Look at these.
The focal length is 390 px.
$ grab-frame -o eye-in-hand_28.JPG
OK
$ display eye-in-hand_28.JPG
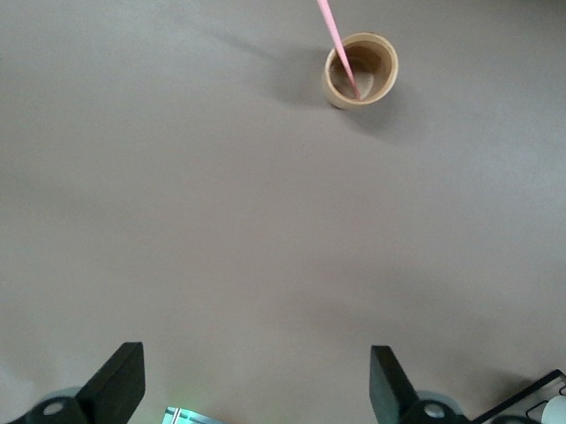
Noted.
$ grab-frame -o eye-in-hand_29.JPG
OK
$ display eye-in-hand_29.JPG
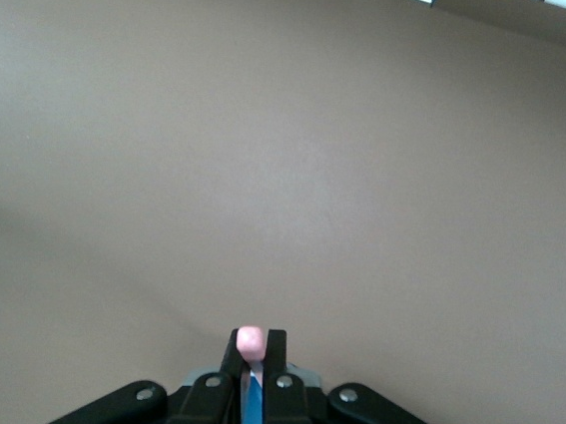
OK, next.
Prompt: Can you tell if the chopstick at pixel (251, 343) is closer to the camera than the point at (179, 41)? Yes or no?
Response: Yes.

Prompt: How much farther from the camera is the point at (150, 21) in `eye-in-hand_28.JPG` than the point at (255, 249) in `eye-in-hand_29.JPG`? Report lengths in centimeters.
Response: 13 cm.

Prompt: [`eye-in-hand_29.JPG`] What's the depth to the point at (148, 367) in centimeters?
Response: ~42 cm.

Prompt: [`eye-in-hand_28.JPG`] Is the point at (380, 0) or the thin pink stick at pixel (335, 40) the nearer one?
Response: The thin pink stick at pixel (335, 40).

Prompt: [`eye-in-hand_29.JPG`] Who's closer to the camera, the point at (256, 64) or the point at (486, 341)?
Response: The point at (486, 341).

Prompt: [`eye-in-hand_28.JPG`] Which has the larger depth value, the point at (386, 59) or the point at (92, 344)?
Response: The point at (92, 344).

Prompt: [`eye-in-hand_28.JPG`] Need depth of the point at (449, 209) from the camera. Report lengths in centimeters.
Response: ~59 cm.

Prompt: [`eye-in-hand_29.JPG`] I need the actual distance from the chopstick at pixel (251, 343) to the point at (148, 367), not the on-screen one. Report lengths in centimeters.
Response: ~34 cm.

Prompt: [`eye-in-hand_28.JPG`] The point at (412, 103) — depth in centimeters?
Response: ~56 cm.

